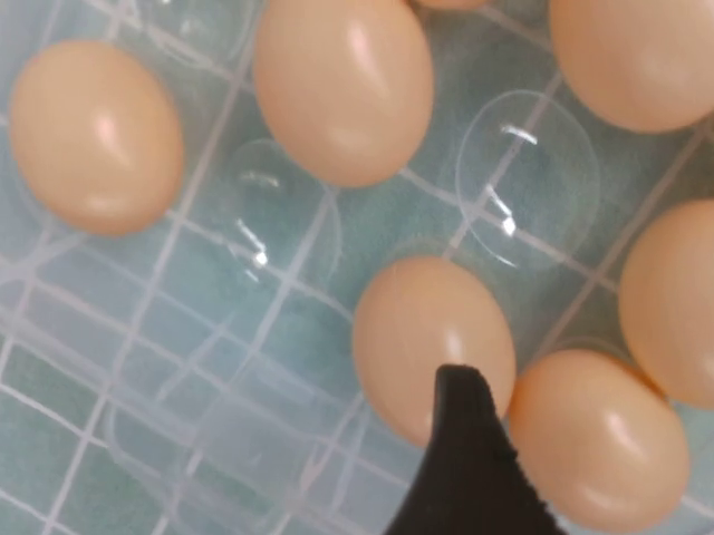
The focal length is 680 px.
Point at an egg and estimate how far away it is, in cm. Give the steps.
Pixel: (424, 330)
Endpoints: (356, 366), (503, 310)
Size in pixels = sqrt((503 - 356)^2 + (366 - 310)^2) = 157 px
True size: about 4.1 cm
Depth = focal length * true size / size in pixels = 680 * 4.1 / 157 = 17.8 cm
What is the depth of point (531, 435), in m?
0.170
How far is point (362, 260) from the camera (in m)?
0.199
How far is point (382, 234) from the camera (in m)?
0.195
